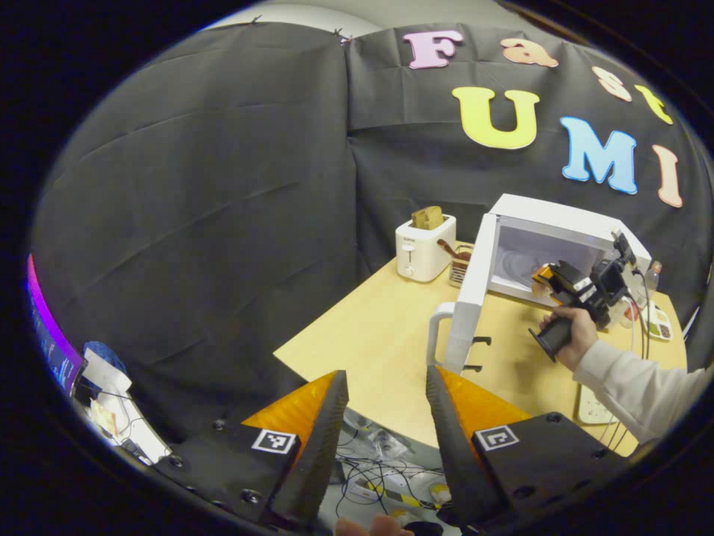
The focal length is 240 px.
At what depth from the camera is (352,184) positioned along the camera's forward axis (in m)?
1.06

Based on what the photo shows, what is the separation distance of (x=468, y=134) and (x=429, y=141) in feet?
0.55

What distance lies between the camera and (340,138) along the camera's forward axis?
0.94 meters

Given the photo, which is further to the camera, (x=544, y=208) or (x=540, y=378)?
(x=544, y=208)

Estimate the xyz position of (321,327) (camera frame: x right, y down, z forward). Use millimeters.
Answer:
(-93, 174, 592)

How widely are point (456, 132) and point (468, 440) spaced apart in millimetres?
1045

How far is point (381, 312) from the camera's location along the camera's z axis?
61.6cm

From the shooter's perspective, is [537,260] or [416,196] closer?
[537,260]

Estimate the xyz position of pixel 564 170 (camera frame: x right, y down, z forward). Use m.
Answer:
(0.810, -0.456, 0.593)

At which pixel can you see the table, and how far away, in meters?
[382, 349], 0.504 meters

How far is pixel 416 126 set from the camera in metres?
0.82

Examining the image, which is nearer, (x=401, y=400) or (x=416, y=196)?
(x=401, y=400)

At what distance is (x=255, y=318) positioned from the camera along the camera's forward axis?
85.4 cm

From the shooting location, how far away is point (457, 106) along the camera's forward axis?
2.259 feet

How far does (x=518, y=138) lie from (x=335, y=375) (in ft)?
3.42

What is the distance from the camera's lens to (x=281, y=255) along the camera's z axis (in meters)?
0.89

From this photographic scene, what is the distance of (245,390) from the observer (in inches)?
33.05

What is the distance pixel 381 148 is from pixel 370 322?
0.85 m
